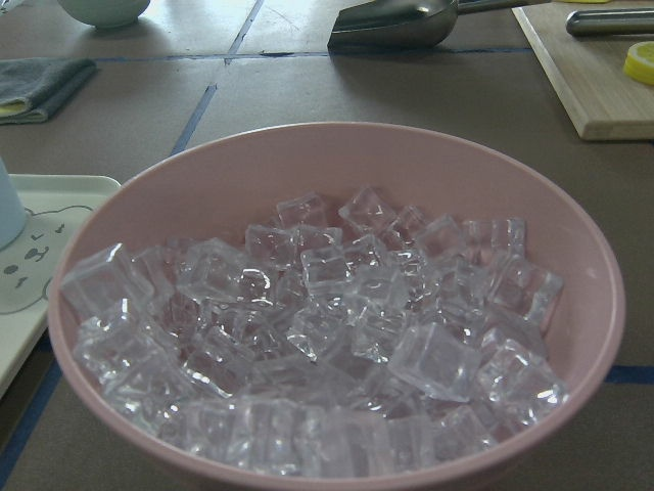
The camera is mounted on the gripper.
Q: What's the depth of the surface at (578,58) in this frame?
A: ~45.6 cm
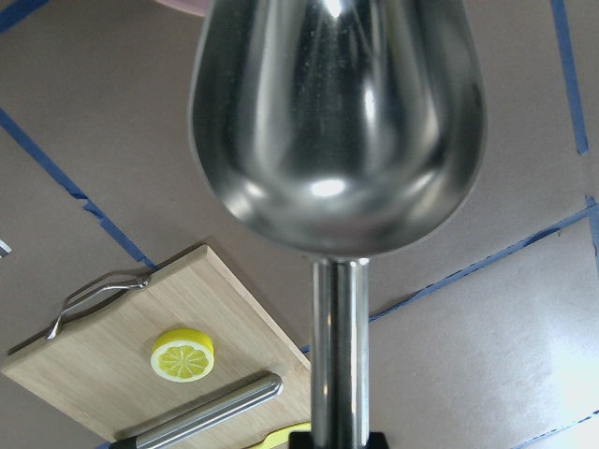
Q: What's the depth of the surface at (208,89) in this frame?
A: ~13.5 cm
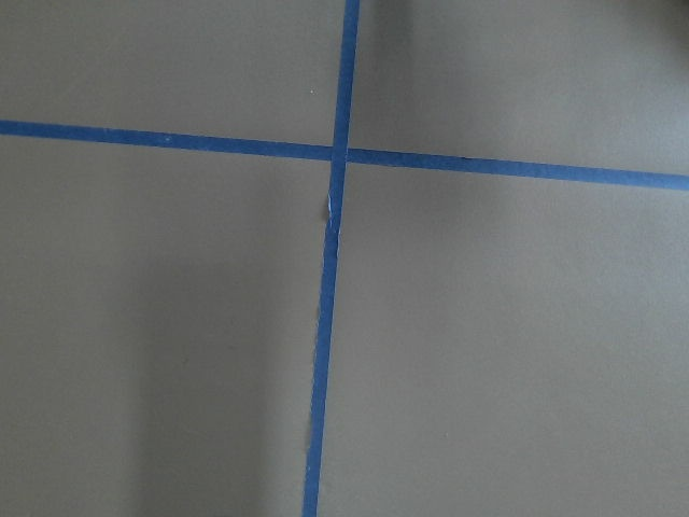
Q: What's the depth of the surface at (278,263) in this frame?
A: ~34.1 cm
